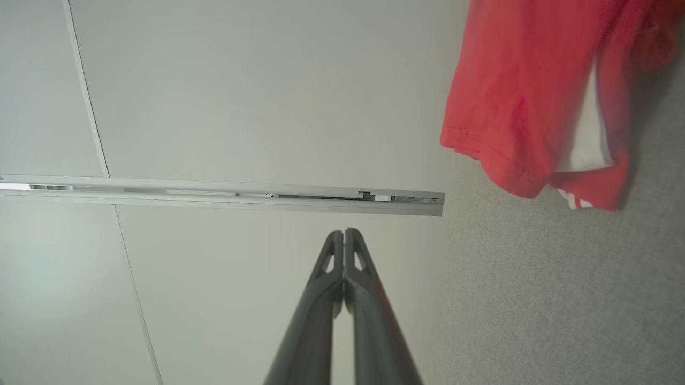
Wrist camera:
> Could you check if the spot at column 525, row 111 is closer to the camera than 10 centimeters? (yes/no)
no
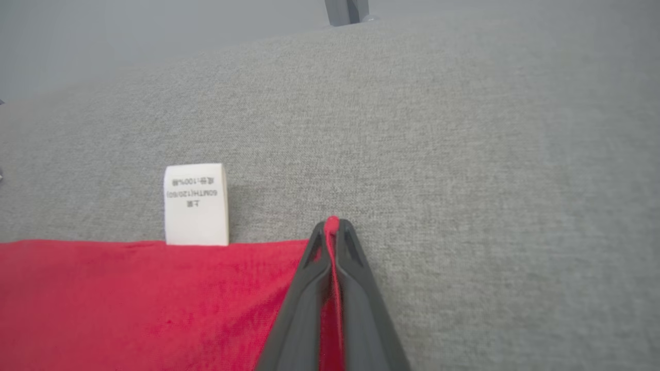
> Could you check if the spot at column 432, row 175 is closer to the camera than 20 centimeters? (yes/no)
yes
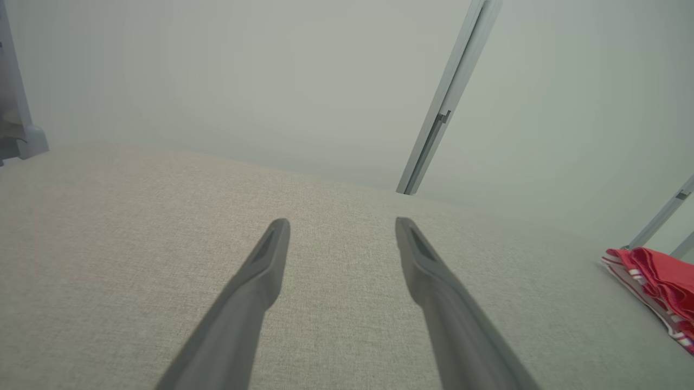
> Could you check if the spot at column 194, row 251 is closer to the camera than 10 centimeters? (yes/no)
no
